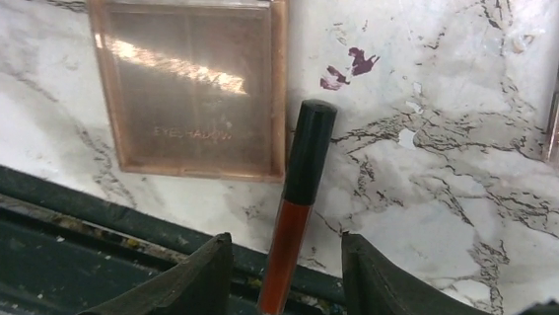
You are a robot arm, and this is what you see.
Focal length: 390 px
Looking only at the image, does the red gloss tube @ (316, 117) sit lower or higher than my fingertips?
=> Higher
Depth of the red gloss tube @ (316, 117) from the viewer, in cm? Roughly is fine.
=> Approx. 14 cm
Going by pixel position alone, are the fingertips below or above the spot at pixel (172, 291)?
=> Above
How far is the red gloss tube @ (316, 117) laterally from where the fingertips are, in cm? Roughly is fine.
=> Right by 1 cm
